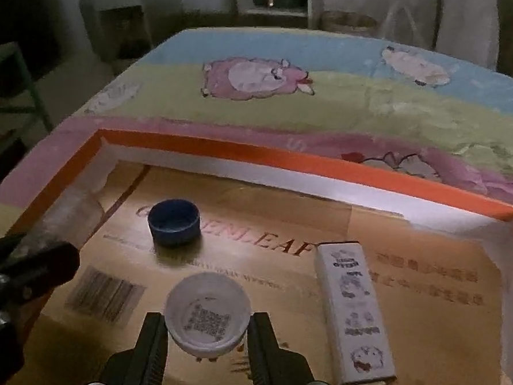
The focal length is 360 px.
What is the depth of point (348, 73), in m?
0.329
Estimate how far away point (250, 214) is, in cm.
21.6
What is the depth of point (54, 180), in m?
0.224
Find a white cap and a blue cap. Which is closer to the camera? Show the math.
White cap: pixel (208, 311), depth ≈ 12.1 cm
Blue cap: pixel (173, 220), depth ≈ 20.7 cm
Compare the depths: 12.1 < 20.7
Closer: white cap
